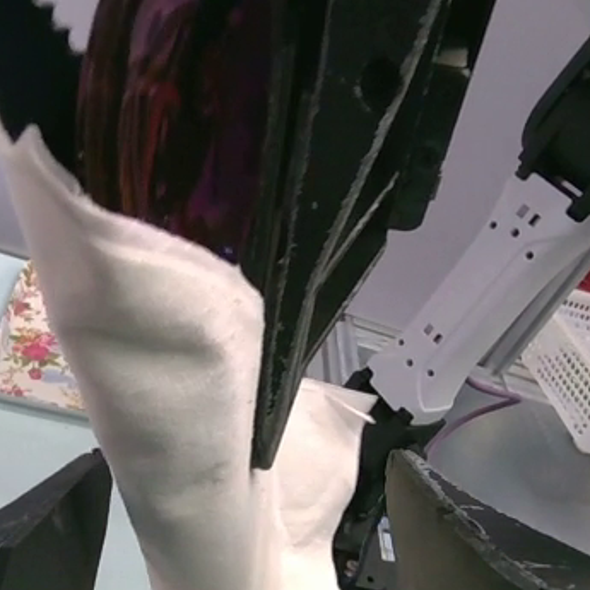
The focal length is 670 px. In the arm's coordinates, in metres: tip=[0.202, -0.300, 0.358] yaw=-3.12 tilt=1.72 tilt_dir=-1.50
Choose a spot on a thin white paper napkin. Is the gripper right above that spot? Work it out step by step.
Thin white paper napkin: pixel (156, 322)
Spot straight below the gripper: (243, 467)
Gap right in the image ≈ -0.028 m
Gap up in the image ≈ -0.020 m, ignoring height (the point only appears above the landing spot because of the viewpoint)
Image right, in the arm's axes = (cos(yaw), sin(yaw)) = (cos(-3.12), sin(-3.12)) = (-1.000, -0.022)
Image up, in the arm's axes = (-sin(yaw), cos(yaw)) = (0.022, -1.000)
Move = gap right × image right + gap up × image up = -0.028 × (-1.000, -0.022) + (-0.020) × (0.022, -1.000) = (0.028, 0.021) m
Goal = tip + move = (0.202, -0.300) + (0.028, 0.021) = (0.230, -0.279) m
Length of the move = √(0.028² + 0.021²) = 0.035 m
Lined up (within 0.02 m)? 0.035 ≥ 0.02, so no
